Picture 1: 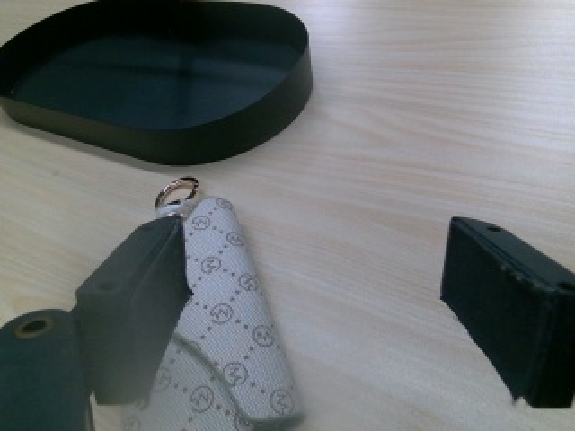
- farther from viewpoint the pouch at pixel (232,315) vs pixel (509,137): pixel (509,137)
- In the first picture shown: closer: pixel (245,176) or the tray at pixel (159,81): pixel (245,176)
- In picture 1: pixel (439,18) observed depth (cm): 30.9
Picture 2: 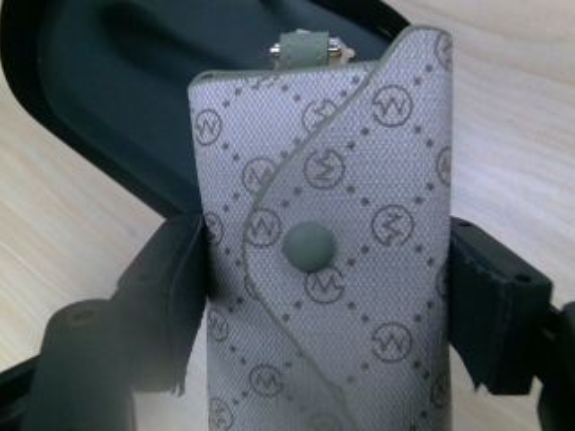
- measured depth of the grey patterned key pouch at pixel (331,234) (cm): 8.0
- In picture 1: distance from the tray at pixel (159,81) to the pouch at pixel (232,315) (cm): 23.7
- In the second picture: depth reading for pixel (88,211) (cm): 26.2
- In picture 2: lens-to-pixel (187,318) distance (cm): 7.9
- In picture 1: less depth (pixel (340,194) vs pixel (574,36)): pixel (340,194)
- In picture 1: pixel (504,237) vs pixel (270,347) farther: pixel (270,347)
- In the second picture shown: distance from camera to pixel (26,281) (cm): 27.3
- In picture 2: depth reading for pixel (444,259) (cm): 8.2
